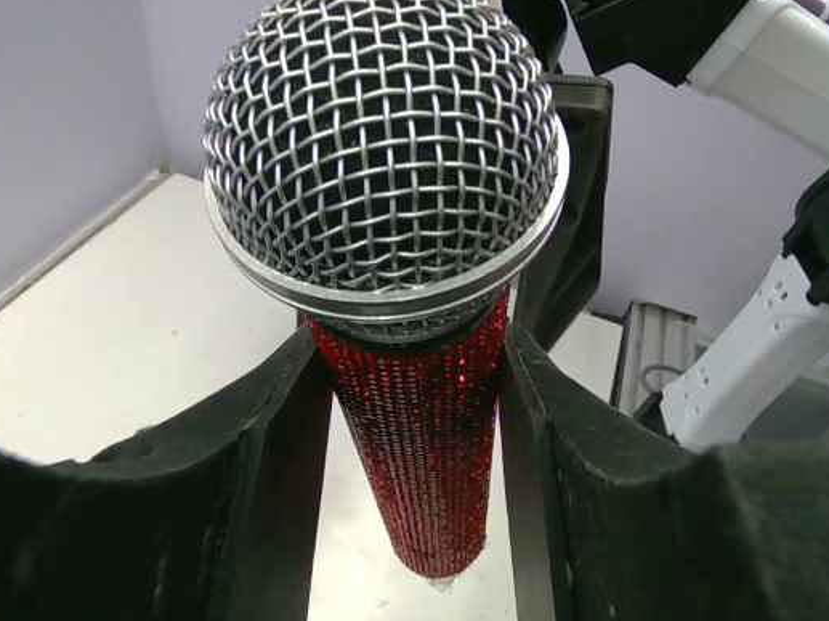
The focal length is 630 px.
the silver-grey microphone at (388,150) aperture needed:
0.048 m
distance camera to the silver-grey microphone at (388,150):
0.075 m
